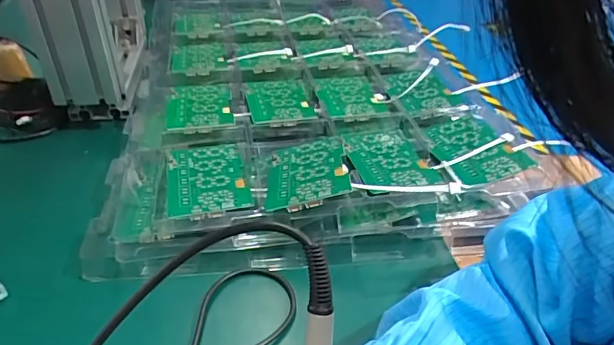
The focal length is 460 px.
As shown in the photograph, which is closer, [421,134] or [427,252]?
[427,252]

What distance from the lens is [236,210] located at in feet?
1.42

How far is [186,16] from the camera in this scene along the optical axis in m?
0.90

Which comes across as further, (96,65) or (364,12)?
(364,12)

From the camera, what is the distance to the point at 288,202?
0.43 meters

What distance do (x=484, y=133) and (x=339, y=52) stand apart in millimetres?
299

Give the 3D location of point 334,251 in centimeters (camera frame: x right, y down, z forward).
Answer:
(2.7, 7.8, 45.8)

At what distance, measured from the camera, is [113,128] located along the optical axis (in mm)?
637

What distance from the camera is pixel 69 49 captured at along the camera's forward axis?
56.1 centimetres

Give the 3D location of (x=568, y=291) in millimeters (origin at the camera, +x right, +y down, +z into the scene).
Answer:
(173, 79, 308)

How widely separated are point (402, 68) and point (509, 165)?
0.29 m

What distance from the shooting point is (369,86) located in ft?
2.28

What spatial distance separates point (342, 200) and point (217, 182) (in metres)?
0.14

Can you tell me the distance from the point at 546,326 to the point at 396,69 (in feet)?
1.61

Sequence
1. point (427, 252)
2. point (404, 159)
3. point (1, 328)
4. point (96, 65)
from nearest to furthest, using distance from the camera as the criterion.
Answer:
point (1, 328)
point (427, 252)
point (404, 159)
point (96, 65)

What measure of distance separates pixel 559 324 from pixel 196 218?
310 mm

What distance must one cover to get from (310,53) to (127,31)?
298 mm

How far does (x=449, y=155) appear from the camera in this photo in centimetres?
53.8

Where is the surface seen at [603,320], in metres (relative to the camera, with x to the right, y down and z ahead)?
(0.194, 0.096, 0.304)

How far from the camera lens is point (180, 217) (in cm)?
43.1

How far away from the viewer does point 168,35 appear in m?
0.80

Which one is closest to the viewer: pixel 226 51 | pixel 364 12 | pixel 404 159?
pixel 404 159

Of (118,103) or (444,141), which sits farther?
(118,103)
